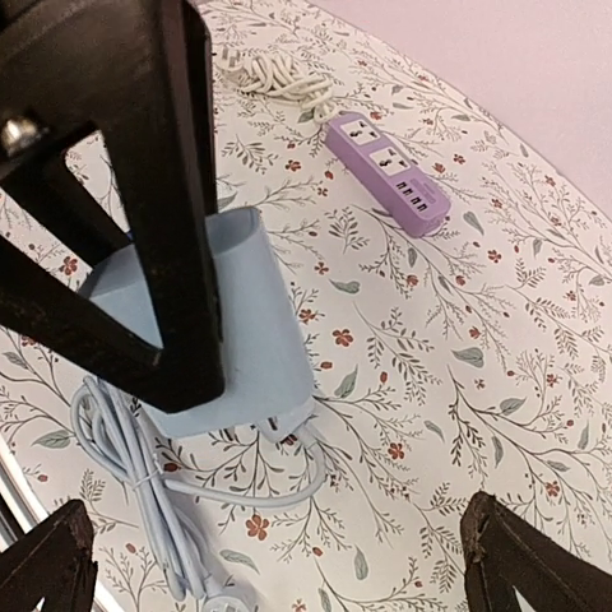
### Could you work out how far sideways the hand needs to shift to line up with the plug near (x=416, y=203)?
14.1cm to the right

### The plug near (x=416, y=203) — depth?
roughly 40.2cm

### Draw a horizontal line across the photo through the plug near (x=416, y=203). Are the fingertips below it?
yes

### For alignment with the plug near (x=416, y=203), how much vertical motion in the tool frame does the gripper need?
0.8cm up

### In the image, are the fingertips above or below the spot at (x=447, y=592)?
above

